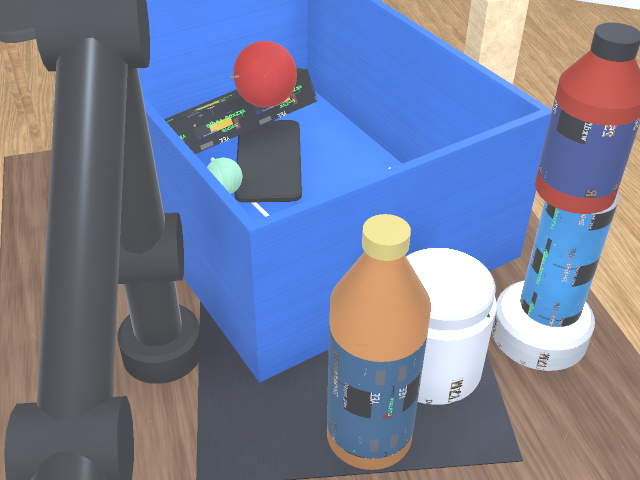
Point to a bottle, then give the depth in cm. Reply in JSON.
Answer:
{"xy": [592, 124], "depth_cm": 53.7}

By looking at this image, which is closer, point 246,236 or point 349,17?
point 246,236

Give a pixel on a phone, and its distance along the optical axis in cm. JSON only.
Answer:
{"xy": [270, 163], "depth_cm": 88.8}

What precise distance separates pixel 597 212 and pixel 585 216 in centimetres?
1.1

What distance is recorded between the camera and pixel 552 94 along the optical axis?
2.602 m

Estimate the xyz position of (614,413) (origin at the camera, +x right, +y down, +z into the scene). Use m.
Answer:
(0.244, 0.144, 0.658)

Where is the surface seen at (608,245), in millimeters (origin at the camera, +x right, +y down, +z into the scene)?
(742, 14, 2047)

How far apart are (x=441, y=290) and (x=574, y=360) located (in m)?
0.159

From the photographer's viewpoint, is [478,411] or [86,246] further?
[478,411]

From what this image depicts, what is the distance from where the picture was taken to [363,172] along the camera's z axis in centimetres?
89.8

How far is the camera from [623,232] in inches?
82.11

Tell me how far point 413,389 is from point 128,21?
31.3 centimetres

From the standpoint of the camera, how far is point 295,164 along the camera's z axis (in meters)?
0.887

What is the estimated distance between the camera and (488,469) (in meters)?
0.617

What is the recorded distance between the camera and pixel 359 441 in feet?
1.944

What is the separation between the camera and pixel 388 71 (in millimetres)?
869

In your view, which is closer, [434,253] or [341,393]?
[341,393]

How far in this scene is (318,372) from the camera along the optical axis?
0.686m

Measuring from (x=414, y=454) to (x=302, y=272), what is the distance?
168 mm
